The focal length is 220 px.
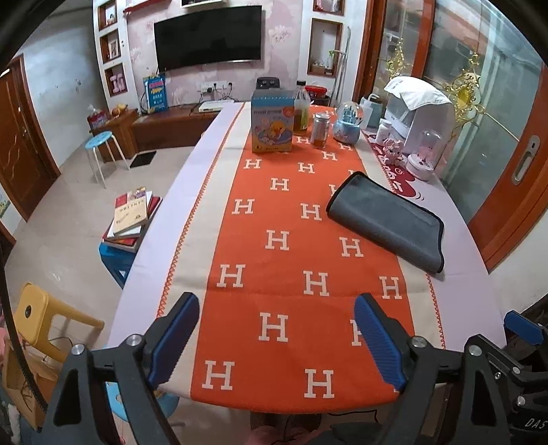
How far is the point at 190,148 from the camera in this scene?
6.850 feet

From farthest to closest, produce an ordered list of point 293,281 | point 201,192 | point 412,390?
1. point 201,192
2. point 293,281
3. point 412,390

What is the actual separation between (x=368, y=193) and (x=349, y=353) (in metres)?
0.389

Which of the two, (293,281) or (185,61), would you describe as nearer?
(293,281)

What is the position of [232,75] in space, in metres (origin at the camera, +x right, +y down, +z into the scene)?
(-0.422, -1.540, 1.905)

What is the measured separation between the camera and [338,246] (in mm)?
428

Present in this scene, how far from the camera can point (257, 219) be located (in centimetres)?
46.7

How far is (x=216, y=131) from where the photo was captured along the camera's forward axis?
755mm

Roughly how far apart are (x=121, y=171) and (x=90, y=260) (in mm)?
1111

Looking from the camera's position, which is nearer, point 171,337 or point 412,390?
point 412,390

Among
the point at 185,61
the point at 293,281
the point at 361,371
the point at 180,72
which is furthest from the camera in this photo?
the point at 180,72

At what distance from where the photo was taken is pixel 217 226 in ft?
1.480

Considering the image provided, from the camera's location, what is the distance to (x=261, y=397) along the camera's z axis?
24.1 centimetres

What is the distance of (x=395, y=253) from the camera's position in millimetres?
418

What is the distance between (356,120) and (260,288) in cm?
64.3

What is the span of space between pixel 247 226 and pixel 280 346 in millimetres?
245

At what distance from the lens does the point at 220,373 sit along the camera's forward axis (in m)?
0.262

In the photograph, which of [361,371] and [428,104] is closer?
[361,371]

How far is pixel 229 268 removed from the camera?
0.386m

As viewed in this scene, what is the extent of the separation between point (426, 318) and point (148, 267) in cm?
55.1

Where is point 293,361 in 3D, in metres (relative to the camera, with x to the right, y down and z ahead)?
(0.029, 0.204, 0.281)

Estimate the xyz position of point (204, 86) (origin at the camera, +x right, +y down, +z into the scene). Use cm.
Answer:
(-74.5, -147.9, 198.2)

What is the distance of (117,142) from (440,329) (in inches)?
98.79
